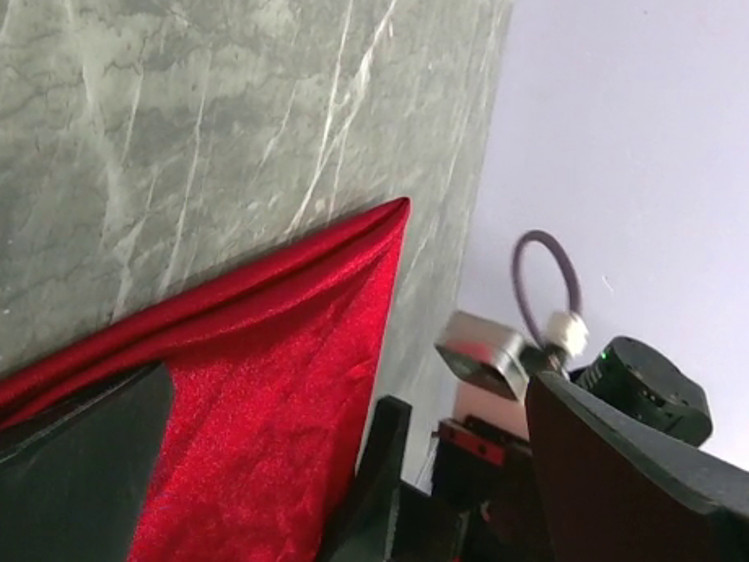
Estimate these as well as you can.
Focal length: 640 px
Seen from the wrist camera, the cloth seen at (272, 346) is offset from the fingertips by 25 millimeters to the left.
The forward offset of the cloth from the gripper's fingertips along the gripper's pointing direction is 41 millimeters.
